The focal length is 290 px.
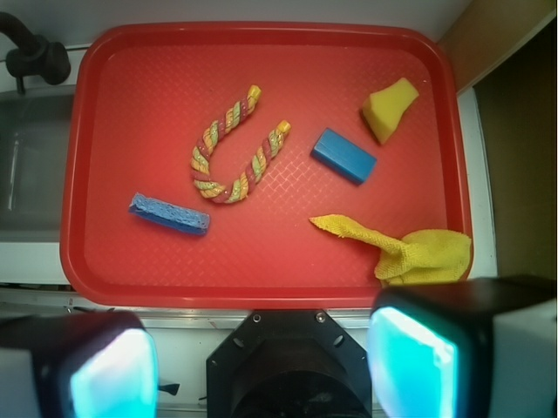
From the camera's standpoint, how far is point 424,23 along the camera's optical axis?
29.9 centimetres

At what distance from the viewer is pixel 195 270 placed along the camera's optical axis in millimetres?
288

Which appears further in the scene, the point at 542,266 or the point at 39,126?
the point at 39,126

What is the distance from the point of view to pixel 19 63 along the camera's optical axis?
270mm

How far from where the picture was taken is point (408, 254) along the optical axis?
10.44 inches

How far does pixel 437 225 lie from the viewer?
295mm

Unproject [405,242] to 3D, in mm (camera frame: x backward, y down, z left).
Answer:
(-279, 29, -138)

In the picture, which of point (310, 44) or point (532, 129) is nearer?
point (532, 129)

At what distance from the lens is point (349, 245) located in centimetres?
29.1

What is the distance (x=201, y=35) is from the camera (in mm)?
310

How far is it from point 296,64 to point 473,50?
18.2cm

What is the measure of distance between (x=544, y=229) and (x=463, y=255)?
0.254 feet

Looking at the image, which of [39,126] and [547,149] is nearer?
[547,149]

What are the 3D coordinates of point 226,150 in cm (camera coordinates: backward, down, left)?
(-29.7, -6.5, 4.0)

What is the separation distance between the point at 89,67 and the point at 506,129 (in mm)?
451

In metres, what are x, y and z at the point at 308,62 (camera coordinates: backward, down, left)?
(-0.308, -0.165, -0.047)

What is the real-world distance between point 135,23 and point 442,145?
0.366m

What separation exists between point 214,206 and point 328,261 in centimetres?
12.7

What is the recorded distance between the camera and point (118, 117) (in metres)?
0.302

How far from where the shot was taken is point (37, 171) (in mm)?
298

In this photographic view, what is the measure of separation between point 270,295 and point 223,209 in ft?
0.318
